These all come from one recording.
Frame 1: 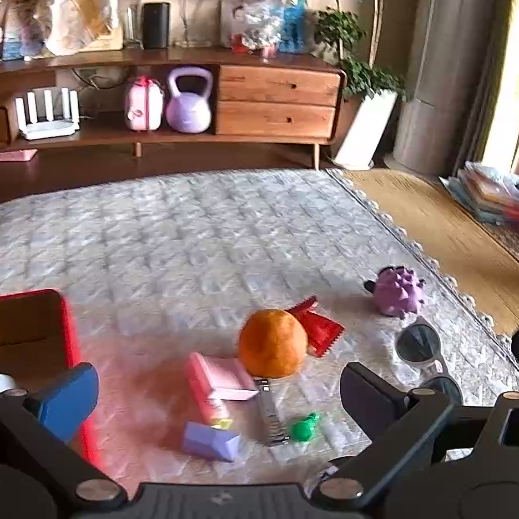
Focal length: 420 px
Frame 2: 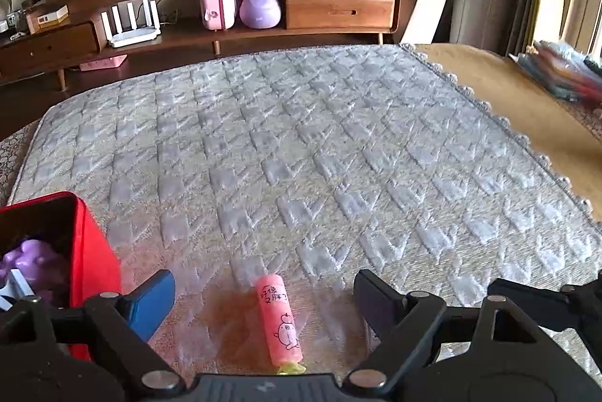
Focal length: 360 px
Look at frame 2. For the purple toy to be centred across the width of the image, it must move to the right.
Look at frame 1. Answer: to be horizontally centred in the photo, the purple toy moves left.
